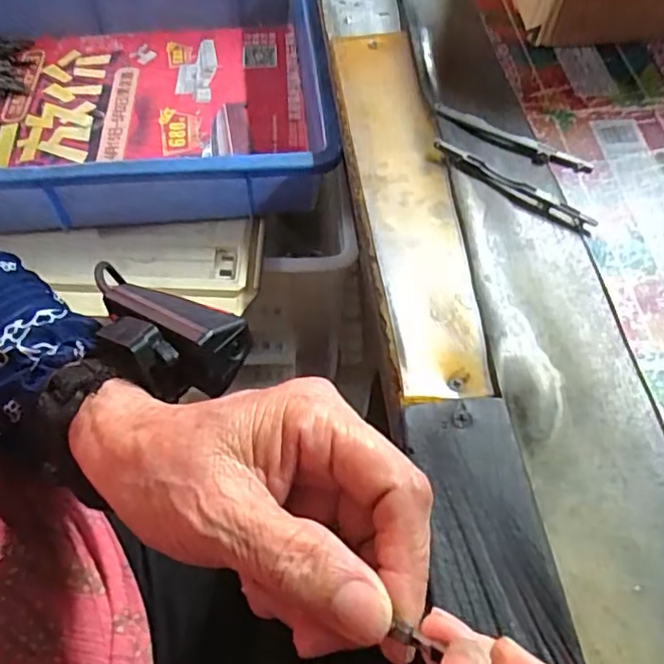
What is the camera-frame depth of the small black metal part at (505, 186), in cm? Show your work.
Opposite edges: (433, 144), (593, 228)
True span parallel to the image plane ≈ 10.7 cm
Apparent span = √((593 − 433)² + (228 − 144)²) = 181 px
Focal length ≈ 610 px
Distance from the camera = focal length × true span / apparent span = 610 × 10.7 / 181 = 36.1 cm
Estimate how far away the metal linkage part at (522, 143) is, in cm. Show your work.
Opposite edges: (432, 108), (589, 174)
True span parallel to the image plane ≈ 10.8 cm
Apparent span = √((589 − 432)² + (174 − 108)²) = 170 px
Distance from the camera = focal length × true span / apparent span = 610 × 10.8 / 170 = 38.8 cm
